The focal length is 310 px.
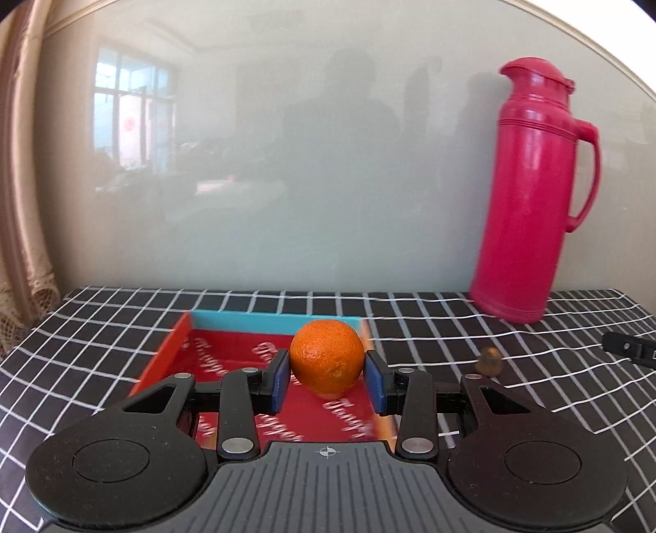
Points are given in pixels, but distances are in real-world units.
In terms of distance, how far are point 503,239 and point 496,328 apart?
0.403ft

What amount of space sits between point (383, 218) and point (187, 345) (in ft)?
1.06

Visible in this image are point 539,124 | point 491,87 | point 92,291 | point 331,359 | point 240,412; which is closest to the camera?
point 240,412

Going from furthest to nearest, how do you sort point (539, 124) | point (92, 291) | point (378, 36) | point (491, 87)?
point (92, 291) > point (491, 87) > point (378, 36) > point (539, 124)

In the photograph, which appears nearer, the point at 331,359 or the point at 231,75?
the point at 331,359

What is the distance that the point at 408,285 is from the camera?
492 millimetres

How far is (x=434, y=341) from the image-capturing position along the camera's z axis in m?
0.35

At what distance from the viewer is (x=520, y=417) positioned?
0.06 meters

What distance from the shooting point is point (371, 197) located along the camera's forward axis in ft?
1.43

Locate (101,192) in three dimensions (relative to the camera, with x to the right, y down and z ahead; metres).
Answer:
(-0.389, -0.155, 0.402)

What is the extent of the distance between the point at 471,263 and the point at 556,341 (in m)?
0.20

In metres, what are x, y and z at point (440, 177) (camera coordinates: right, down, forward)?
(0.169, -0.160, 0.424)

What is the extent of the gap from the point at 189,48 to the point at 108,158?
0.22 metres

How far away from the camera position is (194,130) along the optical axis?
0.38 meters

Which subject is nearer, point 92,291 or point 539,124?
point 539,124

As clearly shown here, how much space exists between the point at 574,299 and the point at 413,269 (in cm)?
34.6

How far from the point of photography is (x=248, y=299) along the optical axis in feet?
1.37

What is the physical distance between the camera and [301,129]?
39.3cm

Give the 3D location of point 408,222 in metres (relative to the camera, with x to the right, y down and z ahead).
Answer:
(0.122, -0.092, 0.452)

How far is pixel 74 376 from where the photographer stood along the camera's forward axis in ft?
0.76

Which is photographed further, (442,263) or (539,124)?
(442,263)

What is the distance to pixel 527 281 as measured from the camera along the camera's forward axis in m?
0.36

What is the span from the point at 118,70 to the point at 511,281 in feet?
2.29
